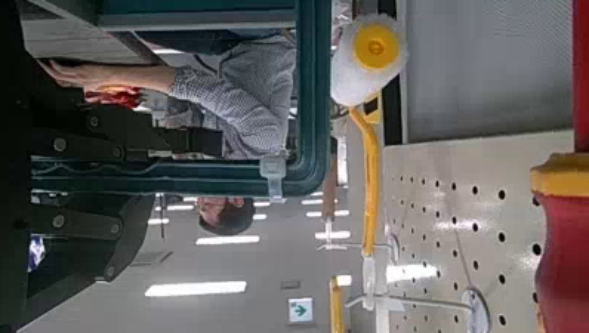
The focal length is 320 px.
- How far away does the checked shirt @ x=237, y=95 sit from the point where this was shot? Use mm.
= 1005
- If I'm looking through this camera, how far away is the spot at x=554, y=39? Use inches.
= 8
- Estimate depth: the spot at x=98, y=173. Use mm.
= 115
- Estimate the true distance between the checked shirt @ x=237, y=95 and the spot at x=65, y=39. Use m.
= 0.45
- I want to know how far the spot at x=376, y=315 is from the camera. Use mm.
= 2115
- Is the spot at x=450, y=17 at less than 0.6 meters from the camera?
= Yes
